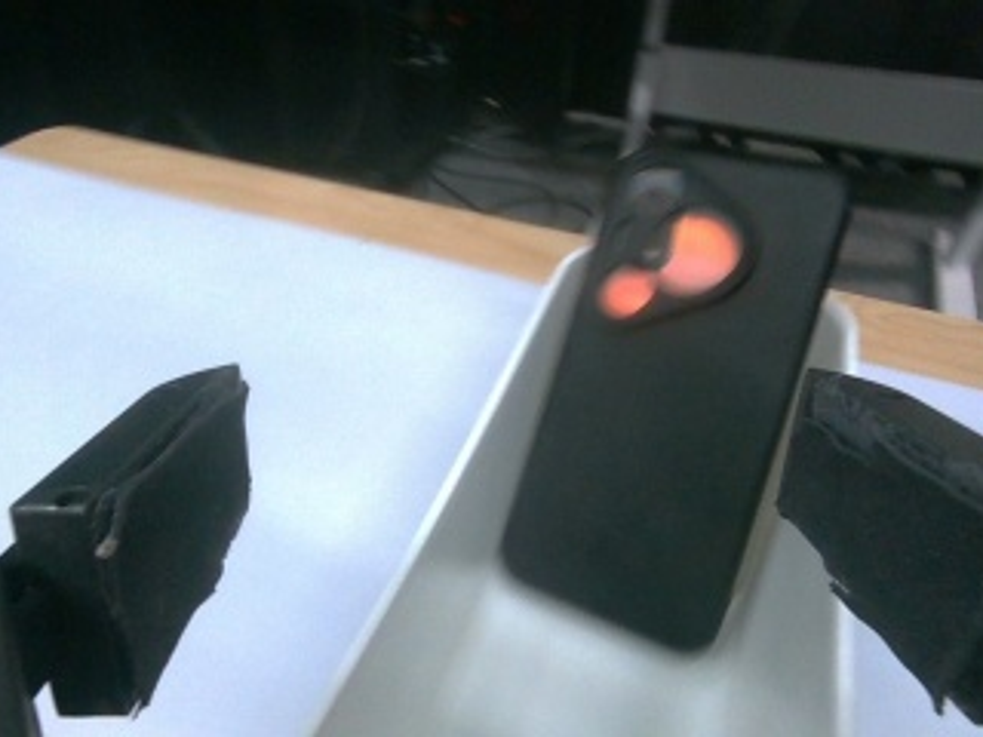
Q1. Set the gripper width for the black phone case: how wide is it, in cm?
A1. approximately 7.0 cm

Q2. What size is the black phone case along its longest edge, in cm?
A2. approximately 15.4 cm

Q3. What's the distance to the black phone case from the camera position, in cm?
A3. approximately 21.4 cm

